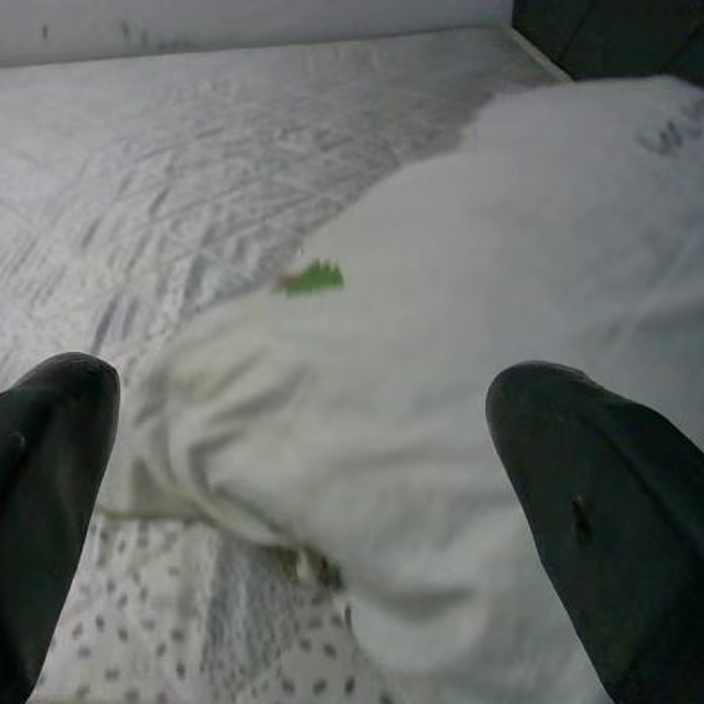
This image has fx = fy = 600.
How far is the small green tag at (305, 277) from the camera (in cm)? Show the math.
Actual span ≈ 4.3 cm
Edges: (276, 283), (340, 271)
Span in pixels = sqrt((340 - 276)^2 + (283 - 271)^2) = 65 px
Depth = focal length * actual span / span in pixels = 600 * 4.3 / 65 = 39.7 cm
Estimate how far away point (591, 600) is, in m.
0.075
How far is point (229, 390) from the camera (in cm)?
35.3
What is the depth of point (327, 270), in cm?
37.7
